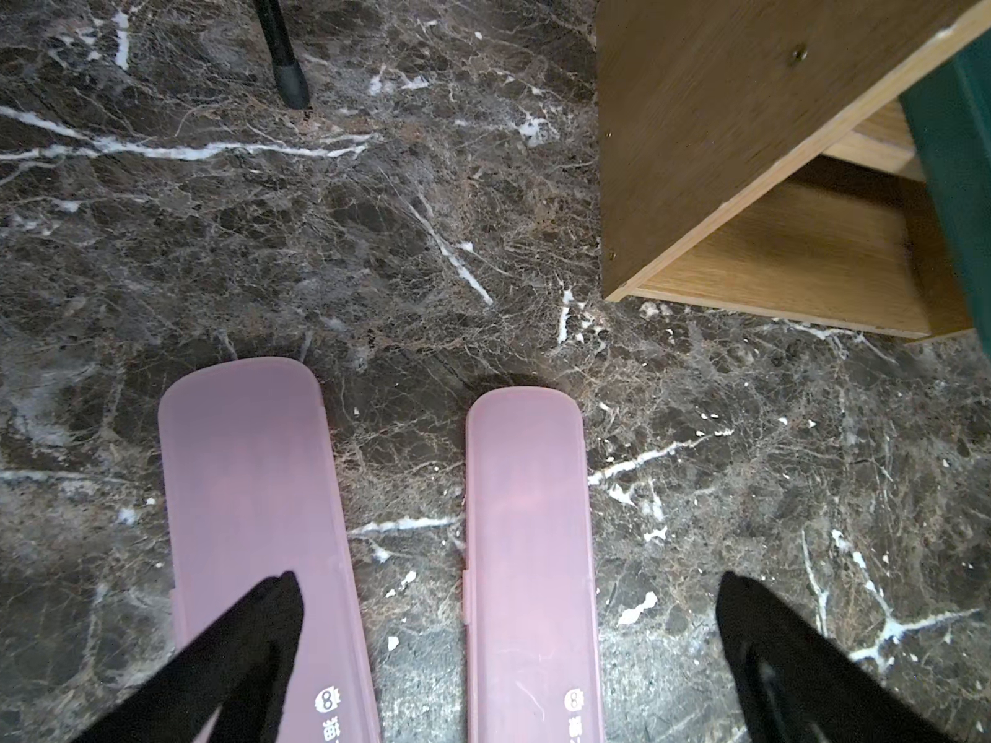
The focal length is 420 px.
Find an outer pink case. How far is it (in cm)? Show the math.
Pixel: (529, 589)
Edges: (466, 569), (593, 563)
Apparent size = √((593 - 466)² + (569 - 563)²) = 127 px
True size ≈ 7.4 cm
Depth = focal length × true size / apparent size = 420 × 7.4 / 127 = 24.5 cm
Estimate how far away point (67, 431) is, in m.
0.208
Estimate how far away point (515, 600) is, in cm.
23.1
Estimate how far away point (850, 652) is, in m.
0.297
